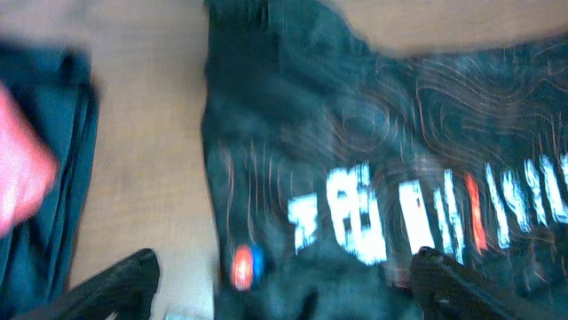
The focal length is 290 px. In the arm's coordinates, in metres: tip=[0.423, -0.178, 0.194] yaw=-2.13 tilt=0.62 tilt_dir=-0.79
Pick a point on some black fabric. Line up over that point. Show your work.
Black fabric: pixel (44, 74)
Spot straight below the gripper: (252, 222)
Gap right in the image ≈ -0.184 m
Gap up in the image ≈ 0.127 m
Image right, in the arm's axes = (cos(yaw), sin(yaw)) = (cos(-2.13), sin(-2.13)) = (-0.531, -0.848)
Image up, in the arm's axes = (-sin(yaw), cos(yaw)) = (0.848, -0.531)
Move = gap right × image right + gap up × image up = -0.184 × (-0.531, -0.848) + 0.127 × (0.848, -0.531) = (0.205, 0.089) m
New position = tip + move = (0.423, -0.178) + (0.205, 0.089) = (0.628, -0.089) m
Distance to move = √(0.205² + 0.089²) = 0.223 m
Already lined up (within 0.02 m)? 0.223 ≥ 0.02, so no
